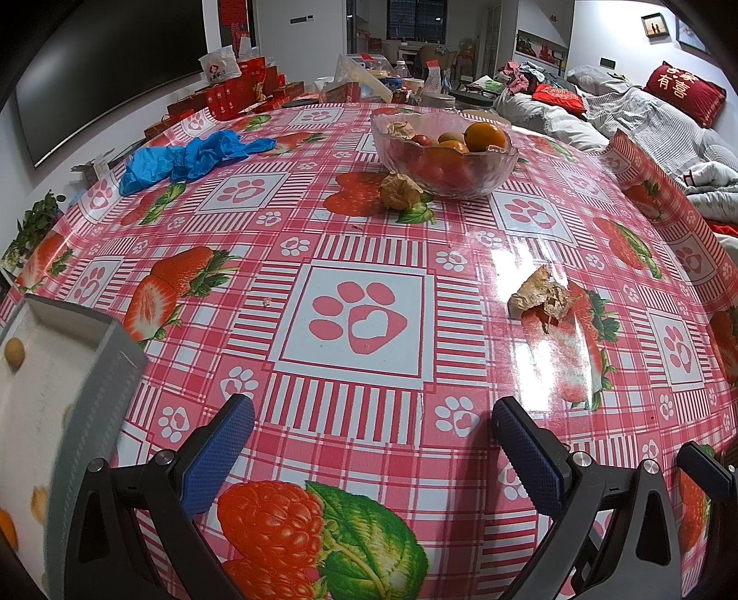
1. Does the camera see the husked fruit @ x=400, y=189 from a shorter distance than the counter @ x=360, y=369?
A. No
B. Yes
A. No
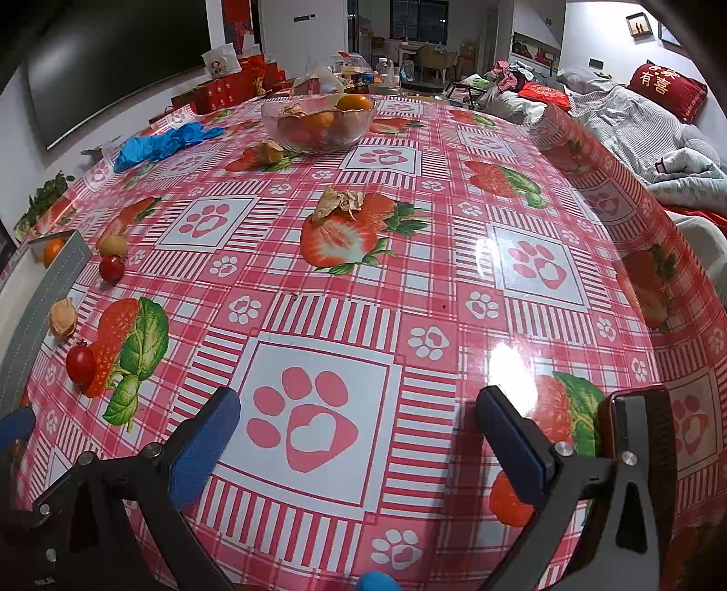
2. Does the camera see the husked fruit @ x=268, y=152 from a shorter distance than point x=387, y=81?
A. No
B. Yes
B. Yes
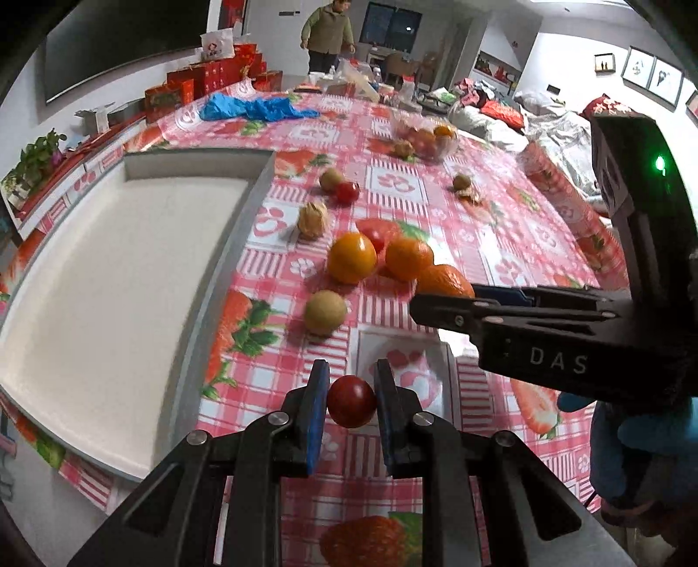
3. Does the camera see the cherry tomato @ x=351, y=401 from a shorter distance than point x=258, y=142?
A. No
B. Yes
B. Yes
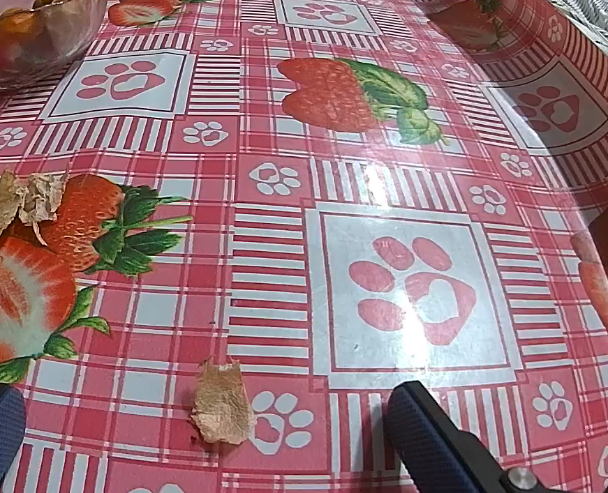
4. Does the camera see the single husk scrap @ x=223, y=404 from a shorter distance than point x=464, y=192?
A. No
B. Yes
B. Yes
